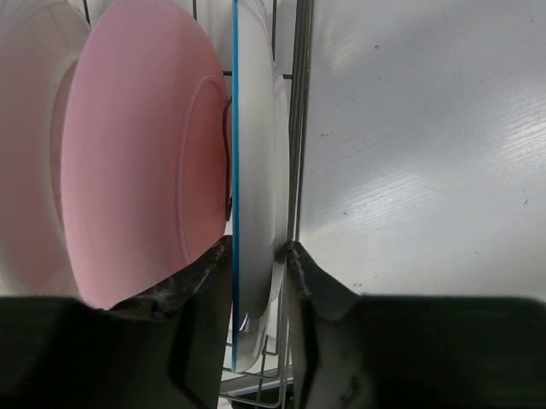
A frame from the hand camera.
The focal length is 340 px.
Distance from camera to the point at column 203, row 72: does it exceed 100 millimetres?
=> Yep.
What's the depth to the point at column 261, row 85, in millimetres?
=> 114 millimetres.
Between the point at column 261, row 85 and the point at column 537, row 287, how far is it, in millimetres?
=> 336 millimetres.
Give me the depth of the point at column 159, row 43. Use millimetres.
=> 149 millimetres.
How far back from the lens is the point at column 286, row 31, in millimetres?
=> 258 millimetres.
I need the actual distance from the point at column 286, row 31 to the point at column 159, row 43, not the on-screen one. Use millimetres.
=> 139 millimetres.
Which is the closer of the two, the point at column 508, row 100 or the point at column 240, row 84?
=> The point at column 240, row 84.
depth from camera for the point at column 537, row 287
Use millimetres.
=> 307 millimetres.
